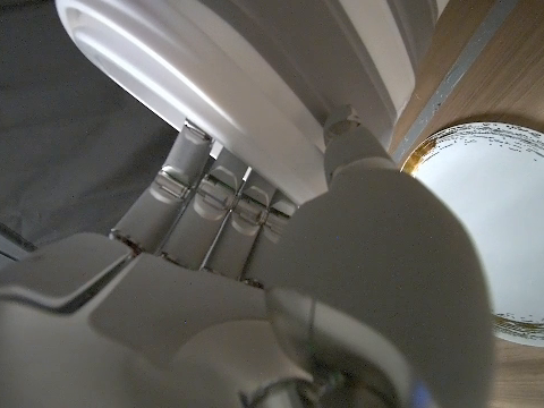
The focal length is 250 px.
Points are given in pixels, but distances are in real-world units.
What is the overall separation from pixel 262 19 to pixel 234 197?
0.211ft

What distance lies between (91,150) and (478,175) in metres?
0.652

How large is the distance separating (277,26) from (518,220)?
373 millimetres

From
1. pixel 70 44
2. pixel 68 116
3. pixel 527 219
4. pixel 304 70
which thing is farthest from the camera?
pixel 68 116

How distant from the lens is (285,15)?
0.094 meters

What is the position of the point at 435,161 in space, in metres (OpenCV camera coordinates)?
(0.236, -0.056, 0.399)

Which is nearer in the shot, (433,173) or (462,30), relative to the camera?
(462,30)

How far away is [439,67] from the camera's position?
369mm

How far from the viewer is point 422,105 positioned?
406 mm

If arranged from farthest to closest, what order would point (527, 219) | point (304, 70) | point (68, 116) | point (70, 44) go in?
point (68, 116), point (70, 44), point (527, 219), point (304, 70)

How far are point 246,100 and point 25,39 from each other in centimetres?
45.8

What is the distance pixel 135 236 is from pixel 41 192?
629 millimetres

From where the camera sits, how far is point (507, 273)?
349 millimetres

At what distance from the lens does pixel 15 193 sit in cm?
48.6

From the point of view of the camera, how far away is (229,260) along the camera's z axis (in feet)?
0.359

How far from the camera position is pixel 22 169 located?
1.505 ft

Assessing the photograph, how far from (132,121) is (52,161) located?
0.183 m

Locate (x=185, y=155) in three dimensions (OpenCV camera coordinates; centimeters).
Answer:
(-3.9, -2.0, 10.9)

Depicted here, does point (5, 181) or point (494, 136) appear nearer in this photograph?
point (494, 136)

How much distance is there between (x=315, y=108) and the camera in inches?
4.40

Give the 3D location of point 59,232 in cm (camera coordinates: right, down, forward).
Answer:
(-56.6, 7.1, 61.0)

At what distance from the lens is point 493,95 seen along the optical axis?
0.320 meters

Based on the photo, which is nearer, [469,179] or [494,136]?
[494,136]
